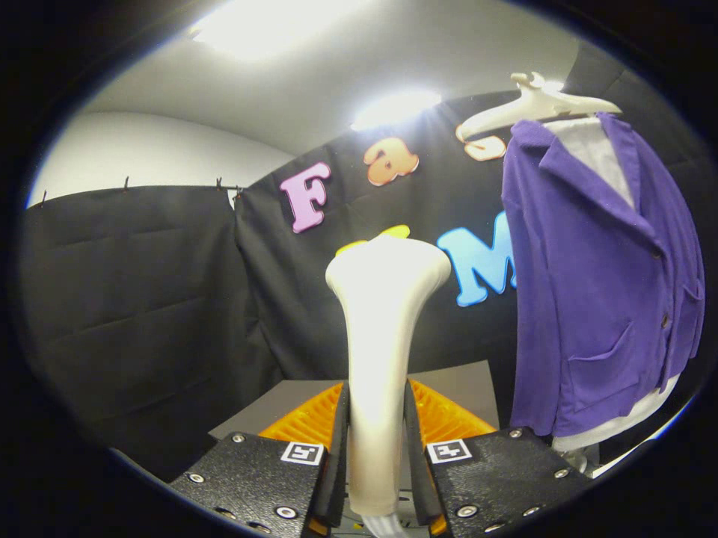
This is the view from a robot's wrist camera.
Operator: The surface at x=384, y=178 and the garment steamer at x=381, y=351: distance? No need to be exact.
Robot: about 93 cm
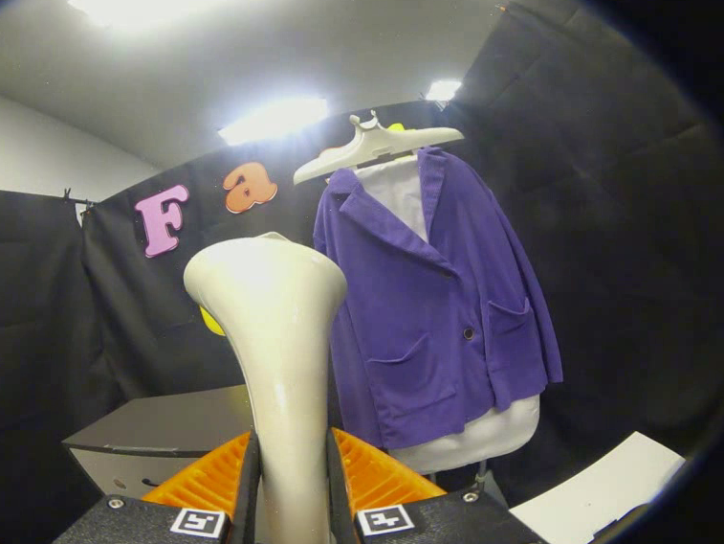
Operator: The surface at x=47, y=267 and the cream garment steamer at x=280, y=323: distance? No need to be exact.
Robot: about 134 cm
